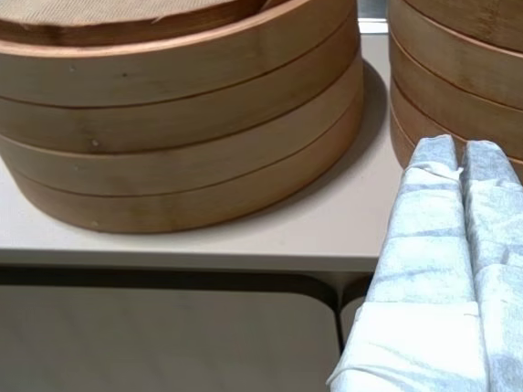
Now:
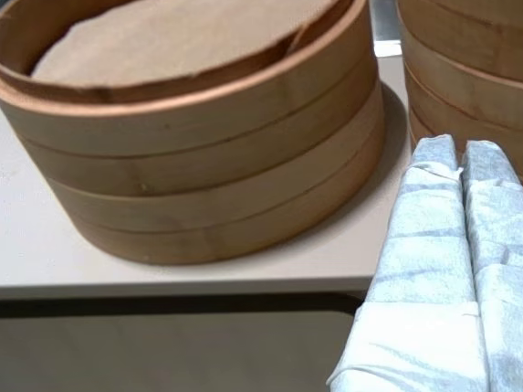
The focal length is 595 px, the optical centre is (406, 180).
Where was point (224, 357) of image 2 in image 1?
[175, 338]
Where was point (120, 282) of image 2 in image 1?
[64, 249]
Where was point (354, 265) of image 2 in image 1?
[324, 245]
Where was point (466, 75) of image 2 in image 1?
[458, 41]
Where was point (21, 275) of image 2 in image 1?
out of view
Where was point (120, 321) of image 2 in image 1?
[62, 292]
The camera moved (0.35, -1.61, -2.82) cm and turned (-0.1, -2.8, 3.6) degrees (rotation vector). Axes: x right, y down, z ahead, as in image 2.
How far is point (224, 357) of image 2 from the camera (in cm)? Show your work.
Same point in image 1: (175, 338)
Lens distortion: small
Corrected for the turn = (175, 338) rotated by (0.1, 2.8, -3.6) degrees = (218, 347)
Disparity in y = 347 − 357 = -10 px
Pixels from centre = 347 − 180 = 167 px
Depth = (focal length × move down − pixels from centre × move ahead) / disparity = (595 × (-1.61) − 167 × (-2.82)) / (-10) = (-957.95 − (-470.94)) / (-10) = -487.01 / (-10) = 48.7 cm
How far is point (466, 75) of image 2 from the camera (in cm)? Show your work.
Same point in image 1: (458, 41)
Lens distortion: small
Corrected for the turn = (458, 41) rotated by (0.1, 2.8, -3.6) degrees = (479, 35)
Disparity in y = 35 − 75 = -40 px
Pixels from centre = 35 − 180 = -145 px
Depth = (focal length × move down − pixels from centre × move ahead) / disparity = (595 × (-1.61) − (-145) × (-2.82)) / (-40) = (-957.95 − 408.9) / (-40) = -1366.85 / (-40) = 34.2 cm
